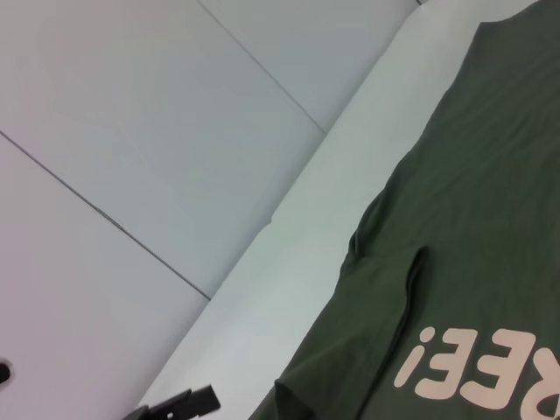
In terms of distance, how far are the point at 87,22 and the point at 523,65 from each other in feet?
2.039

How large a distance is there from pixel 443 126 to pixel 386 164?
0.307ft

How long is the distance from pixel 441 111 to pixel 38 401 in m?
0.667

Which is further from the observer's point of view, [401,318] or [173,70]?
[173,70]

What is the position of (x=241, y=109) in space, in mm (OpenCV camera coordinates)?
(-77, -180, 932)

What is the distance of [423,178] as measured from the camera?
0.567 metres

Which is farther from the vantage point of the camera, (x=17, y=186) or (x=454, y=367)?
(x=17, y=186)

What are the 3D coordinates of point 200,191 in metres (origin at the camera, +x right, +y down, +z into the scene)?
(-0.141, -0.035, 0.887)

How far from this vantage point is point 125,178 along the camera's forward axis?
0.829 meters

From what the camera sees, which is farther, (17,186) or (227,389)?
(17,186)

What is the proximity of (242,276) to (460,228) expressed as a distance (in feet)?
1.429

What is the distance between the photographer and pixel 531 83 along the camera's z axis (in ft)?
1.740

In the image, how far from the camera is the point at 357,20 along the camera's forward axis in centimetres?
105.9

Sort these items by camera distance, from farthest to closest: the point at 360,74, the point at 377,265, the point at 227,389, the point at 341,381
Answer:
the point at 360,74
the point at 227,389
the point at 377,265
the point at 341,381

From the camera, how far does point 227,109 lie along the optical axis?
920mm

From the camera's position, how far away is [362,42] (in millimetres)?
1063

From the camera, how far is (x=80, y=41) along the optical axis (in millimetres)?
809

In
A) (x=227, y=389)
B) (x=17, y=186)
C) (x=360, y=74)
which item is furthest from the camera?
(x=360, y=74)

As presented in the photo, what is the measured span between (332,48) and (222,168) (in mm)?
337

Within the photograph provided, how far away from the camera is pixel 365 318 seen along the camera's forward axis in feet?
1.482

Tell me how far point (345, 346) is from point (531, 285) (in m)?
0.149

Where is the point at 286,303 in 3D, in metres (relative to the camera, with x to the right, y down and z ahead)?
(0.002, 0.109, 0.633)

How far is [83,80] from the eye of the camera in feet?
2.651
